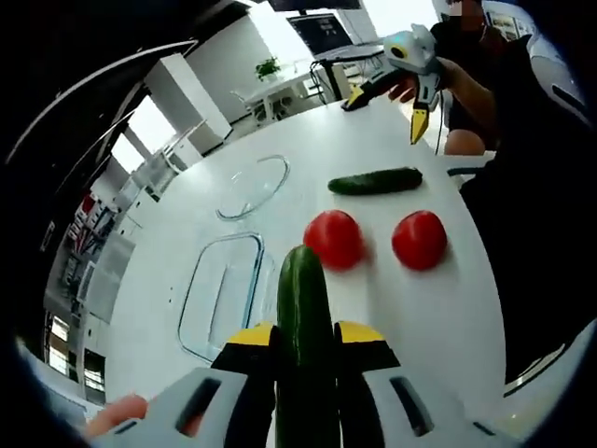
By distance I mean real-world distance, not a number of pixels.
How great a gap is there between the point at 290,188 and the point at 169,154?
276.9 centimetres

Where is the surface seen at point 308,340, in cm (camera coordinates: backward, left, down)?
(-8.2, -0.1, 5.3)

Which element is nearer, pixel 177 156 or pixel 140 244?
pixel 140 244

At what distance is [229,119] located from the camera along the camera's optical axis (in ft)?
13.95

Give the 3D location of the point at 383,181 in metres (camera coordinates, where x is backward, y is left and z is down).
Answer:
(-0.279, -0.120, -0.070)

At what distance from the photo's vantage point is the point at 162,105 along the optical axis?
2.71 meters

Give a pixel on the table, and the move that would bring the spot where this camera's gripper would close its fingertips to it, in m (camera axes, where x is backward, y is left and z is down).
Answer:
[410,307], offset (-0.065, -0.123, 0.041)

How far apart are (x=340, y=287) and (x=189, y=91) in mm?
4306

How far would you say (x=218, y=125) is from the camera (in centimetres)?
346.1

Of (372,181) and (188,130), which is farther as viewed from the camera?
(188,130)

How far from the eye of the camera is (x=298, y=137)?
541mm

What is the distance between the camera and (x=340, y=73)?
2.00 meters

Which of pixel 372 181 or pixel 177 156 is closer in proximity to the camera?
pixel 372 181

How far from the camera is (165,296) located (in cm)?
38.2

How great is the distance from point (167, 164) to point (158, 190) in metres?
0.39

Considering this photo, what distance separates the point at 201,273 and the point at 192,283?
0.03 metres

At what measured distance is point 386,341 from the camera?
179 mm

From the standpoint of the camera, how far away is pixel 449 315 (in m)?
0.16
